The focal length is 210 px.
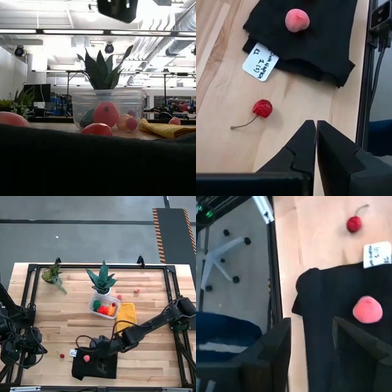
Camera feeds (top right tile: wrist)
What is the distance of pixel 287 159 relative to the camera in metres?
0.065

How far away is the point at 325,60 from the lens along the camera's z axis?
29.2 cm

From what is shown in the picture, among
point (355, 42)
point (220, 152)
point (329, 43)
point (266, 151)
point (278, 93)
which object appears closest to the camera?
point (220, 152)

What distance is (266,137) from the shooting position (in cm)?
26.4

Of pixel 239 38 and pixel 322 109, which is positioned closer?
pixel 239 38

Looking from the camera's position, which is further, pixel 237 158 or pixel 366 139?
pixel 366 139

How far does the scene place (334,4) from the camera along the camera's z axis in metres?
0.350

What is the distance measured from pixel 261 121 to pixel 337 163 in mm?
206

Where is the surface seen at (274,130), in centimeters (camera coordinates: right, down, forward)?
(-2.4, 4.2, 27.1)

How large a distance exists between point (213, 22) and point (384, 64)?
1625 mm

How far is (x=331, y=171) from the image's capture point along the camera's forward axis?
0.076 m

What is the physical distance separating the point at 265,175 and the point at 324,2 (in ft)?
1.177

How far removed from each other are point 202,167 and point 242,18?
19.7 cm

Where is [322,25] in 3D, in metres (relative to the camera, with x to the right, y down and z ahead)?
(0.045, -0.114, 0.329)

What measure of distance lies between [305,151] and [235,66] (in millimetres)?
222

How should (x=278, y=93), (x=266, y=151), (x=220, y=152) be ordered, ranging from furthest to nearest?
(x=278, y=93)
(x=266, y=151)
(x=220, y=152)

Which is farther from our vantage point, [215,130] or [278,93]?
[278,93]

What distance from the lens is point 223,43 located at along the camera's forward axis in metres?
0.271

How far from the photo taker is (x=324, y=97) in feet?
1.026

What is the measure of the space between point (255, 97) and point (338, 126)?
129 mm

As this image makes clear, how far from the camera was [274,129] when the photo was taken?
27.1 cm

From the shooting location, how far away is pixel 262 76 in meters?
0.279

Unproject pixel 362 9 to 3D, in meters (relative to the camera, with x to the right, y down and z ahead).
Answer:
(0.130, -0.169, 0.393)
